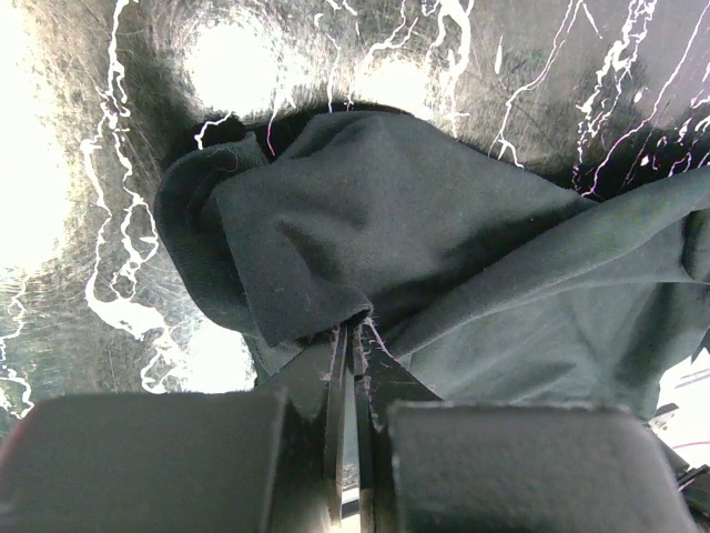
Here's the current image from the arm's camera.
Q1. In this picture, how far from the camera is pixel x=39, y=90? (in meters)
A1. about 0.119 m

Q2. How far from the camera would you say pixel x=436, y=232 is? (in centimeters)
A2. about 18.8 cm

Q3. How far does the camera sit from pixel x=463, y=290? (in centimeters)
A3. about 20.0 cm

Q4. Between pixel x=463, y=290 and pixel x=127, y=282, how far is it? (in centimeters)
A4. about 14.1 cm

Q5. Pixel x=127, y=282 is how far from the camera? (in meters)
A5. about 0.159 m

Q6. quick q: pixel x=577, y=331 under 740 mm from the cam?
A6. yes

